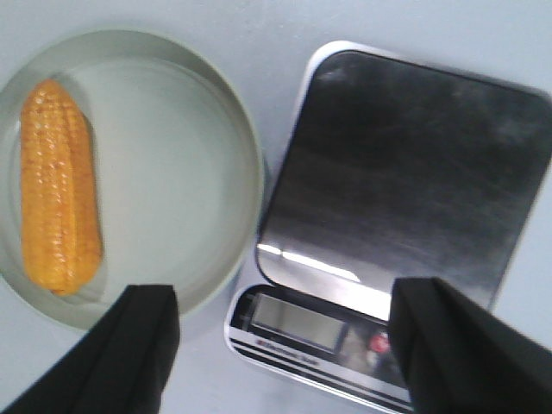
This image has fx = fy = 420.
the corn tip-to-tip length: 133 mm.
